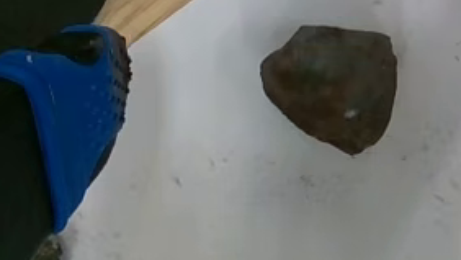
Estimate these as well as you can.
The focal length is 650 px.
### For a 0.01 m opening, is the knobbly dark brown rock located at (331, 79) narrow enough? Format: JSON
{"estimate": false}

